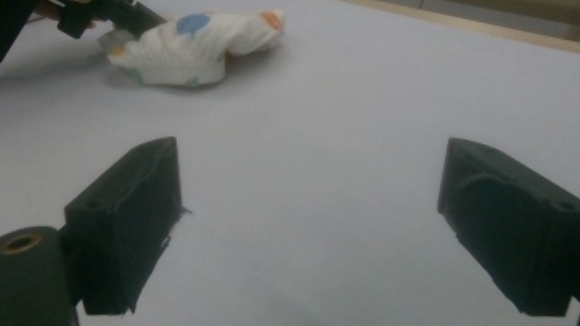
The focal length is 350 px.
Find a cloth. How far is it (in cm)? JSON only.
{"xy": [175, 57], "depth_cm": 26.8}
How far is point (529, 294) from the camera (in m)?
0.069
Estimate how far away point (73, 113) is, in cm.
25.1
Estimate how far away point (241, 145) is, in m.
0.227
